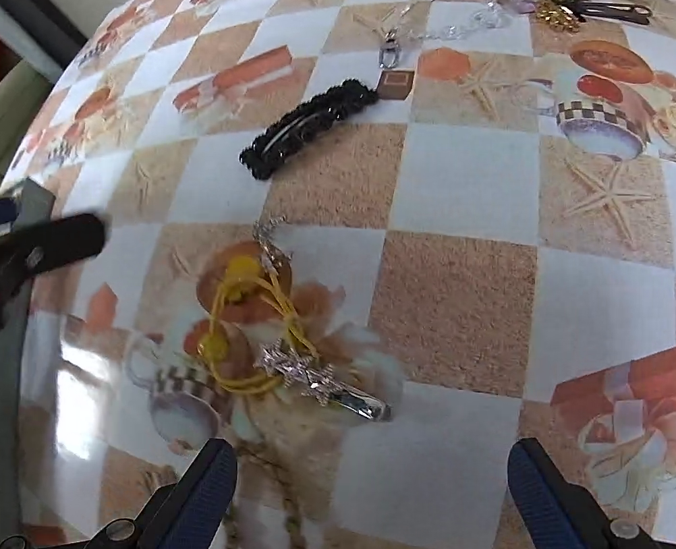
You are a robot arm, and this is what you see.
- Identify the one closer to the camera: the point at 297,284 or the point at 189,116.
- the point at 297,284
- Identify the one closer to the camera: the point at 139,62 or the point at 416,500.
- the point at 416,500
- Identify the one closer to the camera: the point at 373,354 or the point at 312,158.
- the point at 373,354
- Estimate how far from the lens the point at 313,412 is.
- 0.164 m
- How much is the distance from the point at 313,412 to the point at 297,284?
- 0.057 m
